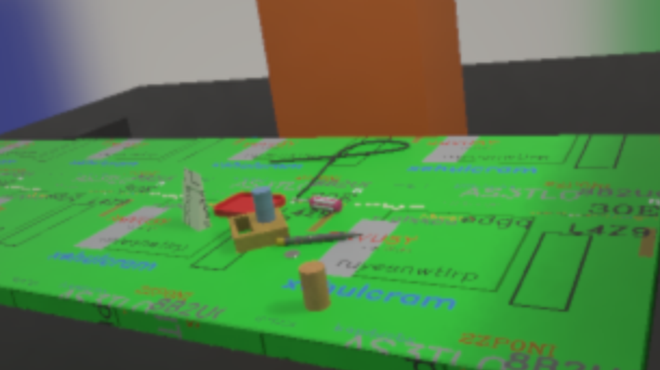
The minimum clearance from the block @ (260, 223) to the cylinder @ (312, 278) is 160 mm.
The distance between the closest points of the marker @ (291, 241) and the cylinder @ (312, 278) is 136 mm.
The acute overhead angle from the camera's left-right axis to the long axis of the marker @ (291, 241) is 4 deg.
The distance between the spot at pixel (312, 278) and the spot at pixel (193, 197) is 331 mm.
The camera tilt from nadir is 71 deg.
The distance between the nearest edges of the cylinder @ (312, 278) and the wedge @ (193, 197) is 286 mm.
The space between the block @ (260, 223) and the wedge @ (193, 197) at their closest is 43 mm.
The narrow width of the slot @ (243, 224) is 20 mm.
